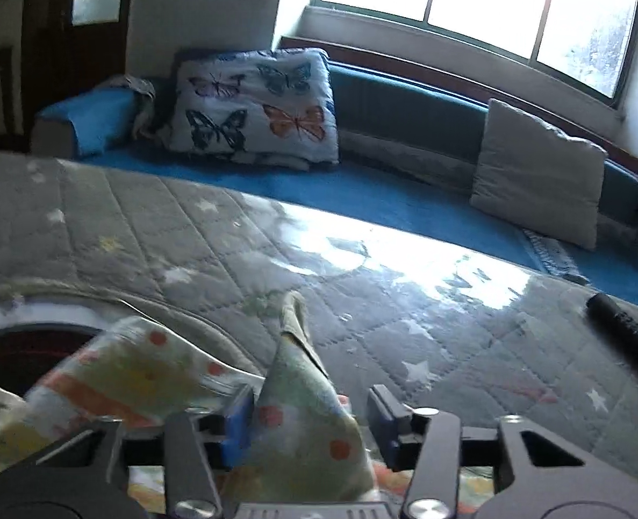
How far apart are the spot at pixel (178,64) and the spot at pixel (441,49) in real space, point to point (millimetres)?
1448 mm
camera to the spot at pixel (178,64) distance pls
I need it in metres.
1.599 m
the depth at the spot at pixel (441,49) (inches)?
79.9 in
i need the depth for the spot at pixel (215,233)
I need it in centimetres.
34.2 cm
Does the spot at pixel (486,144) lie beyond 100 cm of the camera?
yes
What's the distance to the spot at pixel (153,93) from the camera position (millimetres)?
1438 mm
